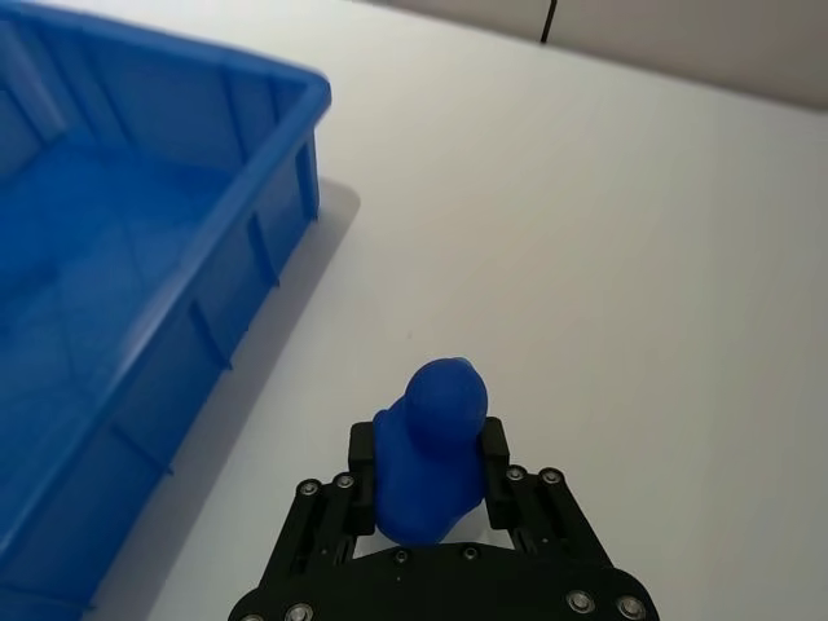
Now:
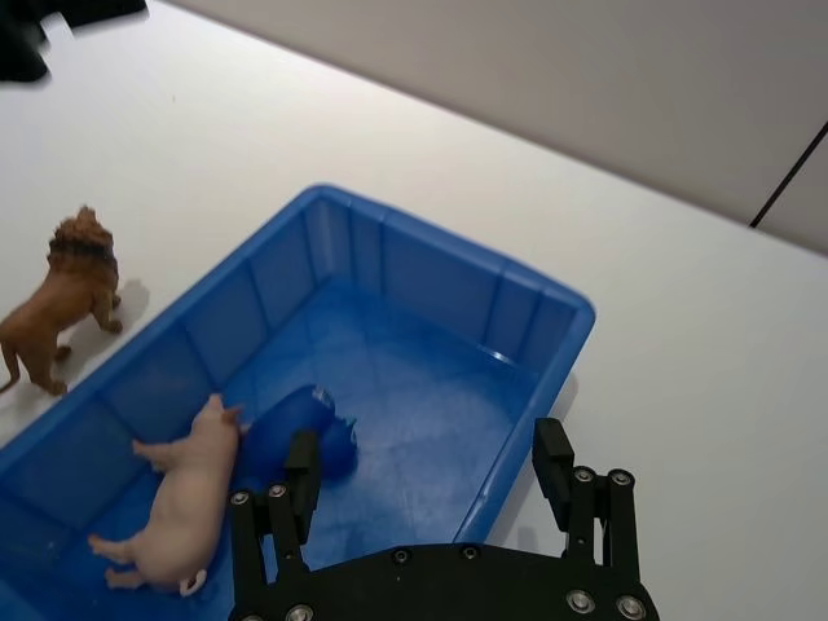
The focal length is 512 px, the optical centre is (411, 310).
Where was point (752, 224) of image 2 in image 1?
[542, 40]
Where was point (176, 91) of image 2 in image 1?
out of view
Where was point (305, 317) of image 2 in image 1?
[34, 180]
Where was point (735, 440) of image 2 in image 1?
[526, 226]
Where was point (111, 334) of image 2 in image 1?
out of view
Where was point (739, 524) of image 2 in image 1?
[530, 298]
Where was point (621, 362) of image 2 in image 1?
[408, 175]
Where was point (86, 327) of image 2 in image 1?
out of view
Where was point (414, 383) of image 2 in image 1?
[172, 226]
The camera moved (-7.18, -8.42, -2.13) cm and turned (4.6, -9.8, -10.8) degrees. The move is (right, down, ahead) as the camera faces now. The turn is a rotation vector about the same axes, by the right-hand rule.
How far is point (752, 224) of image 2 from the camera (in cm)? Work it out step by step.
Match in image 1: (542, 40)
Lens distortion: small
Without the rotation = (542, 40) rotated by (-4.6, 9.8, 10.8) degrees = (681, 112)
Shift in y = 112 - 224 = -112 px
Pixels from centre = 112 - 310 = -198 px
Depth = (focal length * move down - pixels from centre * move ahead) / shift = (512 * (-8.42) - (-198) * (-2.13)) / (-112) = (-4311.04 - 421.74) / (-112) = -4732.78 / (-112) = 42.3 cm
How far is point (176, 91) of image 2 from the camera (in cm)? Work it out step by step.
Match in image 1: out of view, so can't triangulate
Depth ≈ 49.4 cm
